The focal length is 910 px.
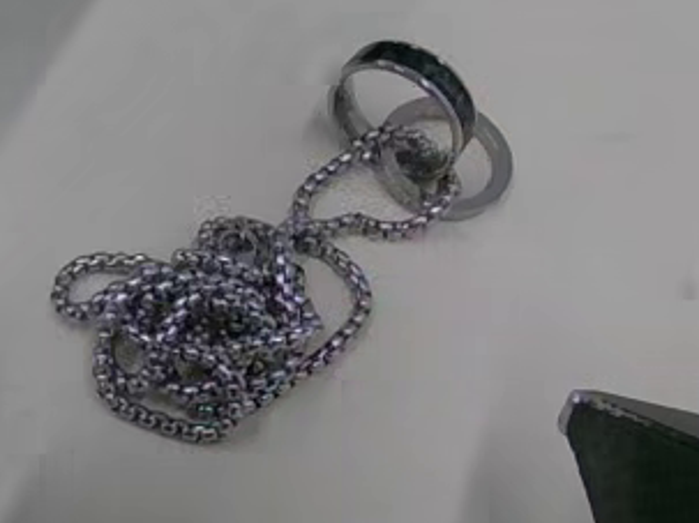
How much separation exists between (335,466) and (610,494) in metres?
0.04

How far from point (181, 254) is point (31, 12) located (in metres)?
0.06

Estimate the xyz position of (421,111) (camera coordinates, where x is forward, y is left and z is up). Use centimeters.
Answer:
(15.6, -1.1, 2.5)

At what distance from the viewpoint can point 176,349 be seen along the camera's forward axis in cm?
12.3

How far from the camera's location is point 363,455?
0.410 feet

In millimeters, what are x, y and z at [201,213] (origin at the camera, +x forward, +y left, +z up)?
(141, 23, 7)

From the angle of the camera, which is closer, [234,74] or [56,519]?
[56,519]

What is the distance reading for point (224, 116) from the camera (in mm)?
153

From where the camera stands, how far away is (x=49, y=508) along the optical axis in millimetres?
111

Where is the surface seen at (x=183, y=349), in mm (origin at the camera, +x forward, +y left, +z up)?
(123, 23, -12)

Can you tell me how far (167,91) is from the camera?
15.4 centimetres

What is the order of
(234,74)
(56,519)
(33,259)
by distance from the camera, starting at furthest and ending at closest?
(234,74) → (33,259) → (56,519)

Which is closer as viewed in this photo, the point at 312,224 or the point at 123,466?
the point at 123,466

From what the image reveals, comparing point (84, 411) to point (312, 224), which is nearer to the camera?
point (84, 411)

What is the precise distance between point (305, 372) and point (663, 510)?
0.181 ft

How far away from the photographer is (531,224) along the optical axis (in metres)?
0.15

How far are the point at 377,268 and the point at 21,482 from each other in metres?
0.06

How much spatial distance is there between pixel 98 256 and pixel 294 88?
49 mm

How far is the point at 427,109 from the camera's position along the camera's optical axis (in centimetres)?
15.7

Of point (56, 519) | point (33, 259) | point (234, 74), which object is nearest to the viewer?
point (56, 519)

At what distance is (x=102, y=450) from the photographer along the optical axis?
0.12 m

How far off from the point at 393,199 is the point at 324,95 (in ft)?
0.08

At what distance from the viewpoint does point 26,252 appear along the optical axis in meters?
0.13
